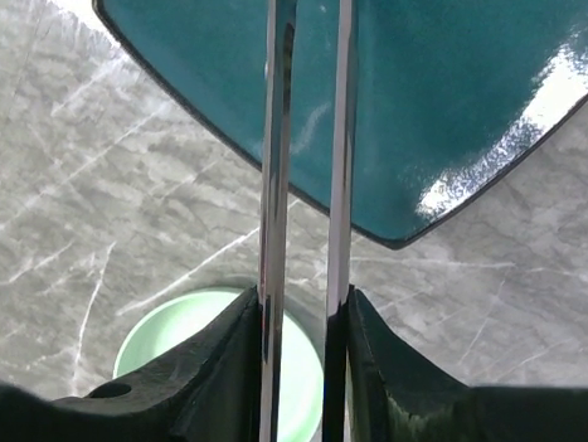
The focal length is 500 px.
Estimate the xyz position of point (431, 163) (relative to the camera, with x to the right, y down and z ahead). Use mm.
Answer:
(59, -25, 212)

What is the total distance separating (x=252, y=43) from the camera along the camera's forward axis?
0.209m

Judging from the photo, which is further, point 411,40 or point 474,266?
point 474,266

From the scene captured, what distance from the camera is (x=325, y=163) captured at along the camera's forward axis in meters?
0.220

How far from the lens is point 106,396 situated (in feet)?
0.239

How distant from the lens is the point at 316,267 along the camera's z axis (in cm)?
26.2

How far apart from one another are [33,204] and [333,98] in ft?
0.586

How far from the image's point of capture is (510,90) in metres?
0.196

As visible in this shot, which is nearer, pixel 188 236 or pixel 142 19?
pixel 142 19

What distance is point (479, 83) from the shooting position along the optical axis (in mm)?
198

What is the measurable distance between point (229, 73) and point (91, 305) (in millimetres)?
170

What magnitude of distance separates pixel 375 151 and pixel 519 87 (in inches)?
2.48

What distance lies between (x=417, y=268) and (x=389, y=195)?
53 mm

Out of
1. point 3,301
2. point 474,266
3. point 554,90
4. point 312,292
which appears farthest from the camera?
point 3,301

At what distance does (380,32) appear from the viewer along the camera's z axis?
0.199 m

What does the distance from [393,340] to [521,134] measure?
0.453 ft

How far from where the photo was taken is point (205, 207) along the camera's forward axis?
260 millimetres

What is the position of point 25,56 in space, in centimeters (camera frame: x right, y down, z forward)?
(-12.8, -7.9, 24.5)

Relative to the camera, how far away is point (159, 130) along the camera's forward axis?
248mm

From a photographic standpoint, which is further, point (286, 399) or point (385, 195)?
point (286, 399)

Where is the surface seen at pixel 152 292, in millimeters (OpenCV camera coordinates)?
(-81, 41, 288)

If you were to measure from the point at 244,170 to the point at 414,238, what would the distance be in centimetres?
9.0

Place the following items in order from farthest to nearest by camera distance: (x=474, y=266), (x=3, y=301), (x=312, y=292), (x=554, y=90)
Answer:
1. (x=3, y=301)
2. (x=312, y=292)
3. (x=474, y=266)
4. (x=554, y=90)
